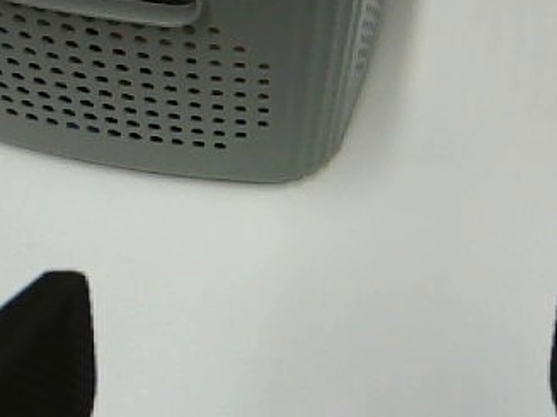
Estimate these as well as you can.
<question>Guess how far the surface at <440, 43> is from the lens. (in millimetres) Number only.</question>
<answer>503</answer>
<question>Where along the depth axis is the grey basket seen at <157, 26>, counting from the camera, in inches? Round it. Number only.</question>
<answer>13</answer>
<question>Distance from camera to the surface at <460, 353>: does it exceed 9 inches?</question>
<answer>yes</answer>
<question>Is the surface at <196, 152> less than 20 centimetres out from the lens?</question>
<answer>no</answer>
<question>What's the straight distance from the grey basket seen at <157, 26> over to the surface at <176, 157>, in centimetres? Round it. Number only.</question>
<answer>10</answer>
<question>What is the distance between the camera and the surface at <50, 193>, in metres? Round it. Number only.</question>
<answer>0.43</answer>
